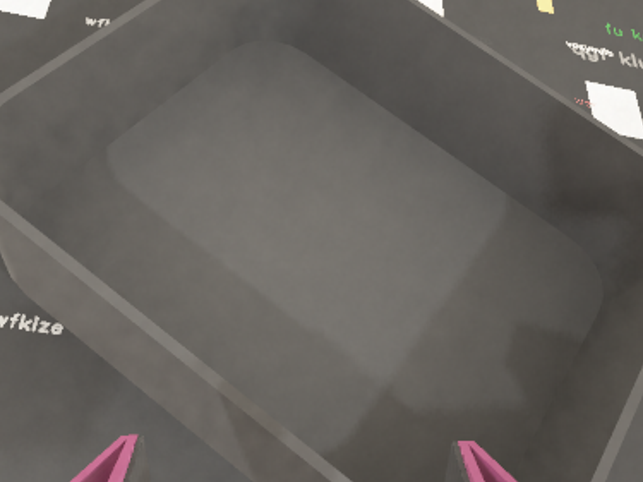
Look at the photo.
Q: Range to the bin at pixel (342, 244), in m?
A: 0.258 m
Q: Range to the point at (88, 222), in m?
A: 0.235 m
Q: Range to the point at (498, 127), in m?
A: 0.276 m
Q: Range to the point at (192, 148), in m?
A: 0.266 m
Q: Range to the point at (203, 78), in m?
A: 0.288 m
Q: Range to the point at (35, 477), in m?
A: 0.186 m
